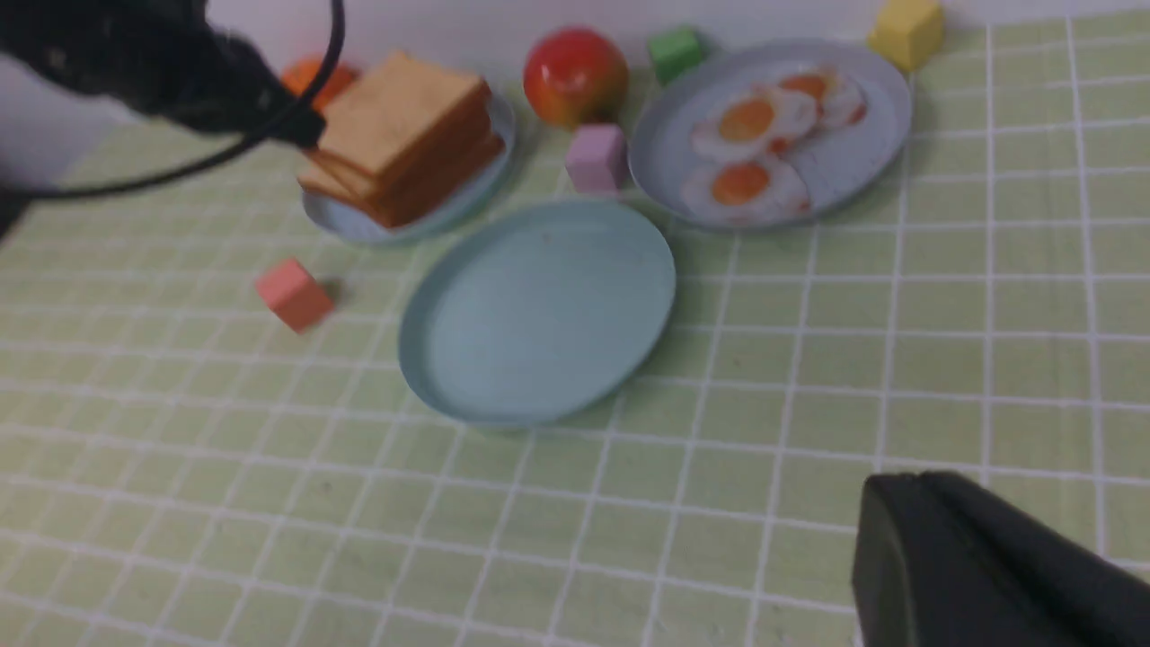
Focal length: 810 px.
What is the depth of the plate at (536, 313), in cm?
52.0
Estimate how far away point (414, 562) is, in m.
0.457
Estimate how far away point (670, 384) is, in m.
0.473
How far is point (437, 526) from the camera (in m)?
0.467
